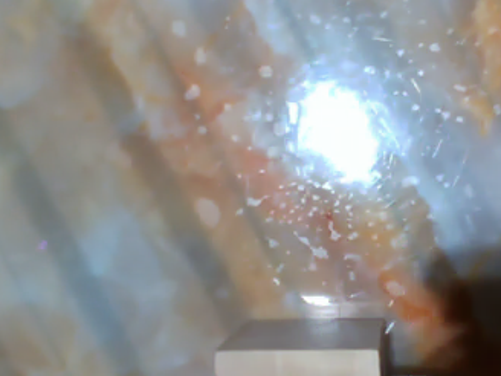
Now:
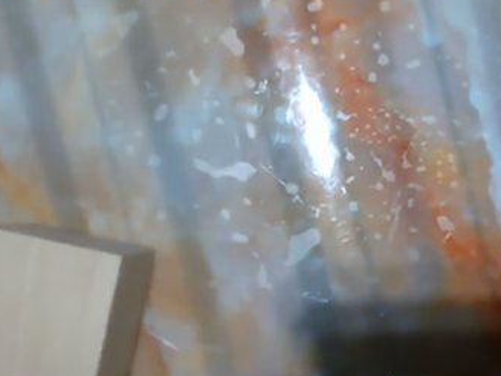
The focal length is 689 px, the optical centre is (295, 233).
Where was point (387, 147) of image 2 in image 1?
[310, 222]
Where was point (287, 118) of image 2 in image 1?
[197, 220]
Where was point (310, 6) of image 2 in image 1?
[188, 95]
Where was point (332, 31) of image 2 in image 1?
[217, 114]
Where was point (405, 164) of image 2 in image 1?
[334, 235]
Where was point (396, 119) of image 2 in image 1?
[311, 190]
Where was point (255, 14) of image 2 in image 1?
[134, 120]
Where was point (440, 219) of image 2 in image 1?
[389, 285]
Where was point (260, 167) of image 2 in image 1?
[183, 279]
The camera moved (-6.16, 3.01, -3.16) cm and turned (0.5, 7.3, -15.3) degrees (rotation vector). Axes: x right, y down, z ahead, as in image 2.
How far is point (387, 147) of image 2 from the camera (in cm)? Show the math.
Match in image 1: (310, 222)
Lens distortion: small
Without the rotation = (310, 222) rotated by (-0.5, -7.3, 15.3) degrees = (225, 221)
Disparity in x = 225 − 387 = -162 px
Pixels from centre = 225 − 295 = -70 px
Depth = (focal length × move right − pixels from centre × move ahead) / disparity = (689 × (-6.16) − (-70) × (-3.16)) / (-162) = (-4244.24 − 221.2) / (-162) = -4465.44 / (-162) = 27.6 cm
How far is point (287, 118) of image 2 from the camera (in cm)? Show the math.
Match in image 1: (197, 220)
Lens distortion: small
Without the rotation = (197, 220) rotated by (-0.5, -7.3, 15.3) degrees = (113, 188)
Disparity in x = 113 − 287 = -174 px
Pixels from centre = 113 − 295 = -182 px
Depth = (focal length × move right − pixels from centre × move ahead) / disparity = (689 × (-6.16) − (-182) × (-3.16)) / (-174) = (-4244.24 − 575.12) / (-174) = -4819.36 / (-174) = 27.7 cm
